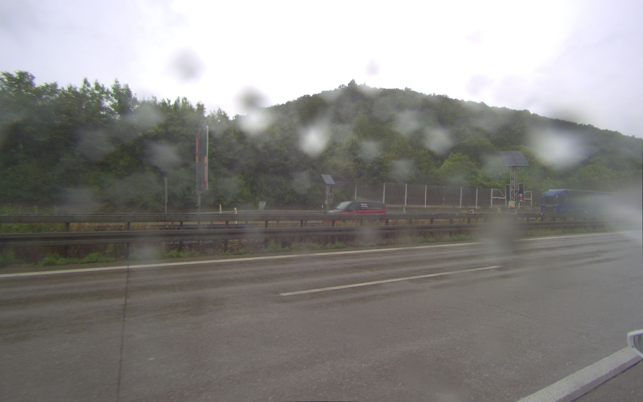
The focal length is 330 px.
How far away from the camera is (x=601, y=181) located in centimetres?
7841

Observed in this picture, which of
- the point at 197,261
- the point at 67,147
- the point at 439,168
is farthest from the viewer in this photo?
the point at 439,168

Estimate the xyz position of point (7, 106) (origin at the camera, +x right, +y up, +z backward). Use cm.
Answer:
(-2612, 774, -2724)

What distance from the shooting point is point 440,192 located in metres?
51.7

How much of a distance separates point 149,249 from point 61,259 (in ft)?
6.04

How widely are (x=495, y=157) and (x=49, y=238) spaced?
84672 mm

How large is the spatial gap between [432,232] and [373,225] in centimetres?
384

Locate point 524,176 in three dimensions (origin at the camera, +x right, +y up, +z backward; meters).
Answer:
(38.57, 5.01, -63.43)

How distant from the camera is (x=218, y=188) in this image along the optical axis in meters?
35.0

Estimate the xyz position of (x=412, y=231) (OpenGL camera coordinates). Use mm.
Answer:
(4047, -1254, -15161)

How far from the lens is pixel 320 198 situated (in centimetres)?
4108

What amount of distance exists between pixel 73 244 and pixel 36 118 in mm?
27136

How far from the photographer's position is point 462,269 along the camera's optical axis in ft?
25.7

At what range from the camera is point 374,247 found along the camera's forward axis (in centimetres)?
1232

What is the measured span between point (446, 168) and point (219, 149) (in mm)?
35396

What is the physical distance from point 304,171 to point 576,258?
34973mm

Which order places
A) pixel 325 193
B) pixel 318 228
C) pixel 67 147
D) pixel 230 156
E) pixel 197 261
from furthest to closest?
pixel 325 193 > pixel 230 156 > pixel 67 147 > pixel 318 228 > pixel 197 261

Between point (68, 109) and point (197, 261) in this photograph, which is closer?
point (197, 261)

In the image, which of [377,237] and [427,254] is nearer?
[427,254]

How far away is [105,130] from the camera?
31.4 meters

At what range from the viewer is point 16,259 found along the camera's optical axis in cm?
766

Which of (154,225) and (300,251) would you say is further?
(300,251)

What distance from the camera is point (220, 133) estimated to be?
3709cm
